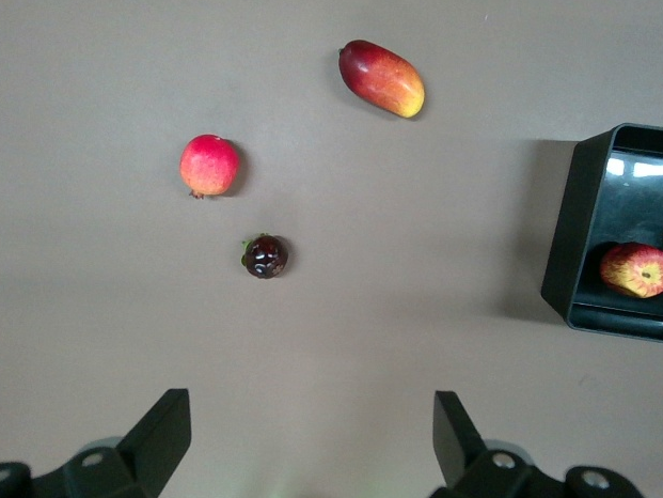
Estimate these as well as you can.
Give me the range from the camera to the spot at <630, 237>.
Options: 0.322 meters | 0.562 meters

0.562 meters

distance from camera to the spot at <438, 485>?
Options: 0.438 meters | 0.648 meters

0.648 meters

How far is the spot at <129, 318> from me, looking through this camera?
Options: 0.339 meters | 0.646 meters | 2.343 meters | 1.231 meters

0.646 meters

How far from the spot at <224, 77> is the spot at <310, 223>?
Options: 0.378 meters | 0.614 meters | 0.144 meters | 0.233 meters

0.233 meters

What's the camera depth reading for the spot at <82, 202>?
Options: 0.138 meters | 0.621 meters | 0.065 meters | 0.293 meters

0.621 meters

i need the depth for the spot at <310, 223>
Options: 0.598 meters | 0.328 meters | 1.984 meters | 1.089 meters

0.598 meters

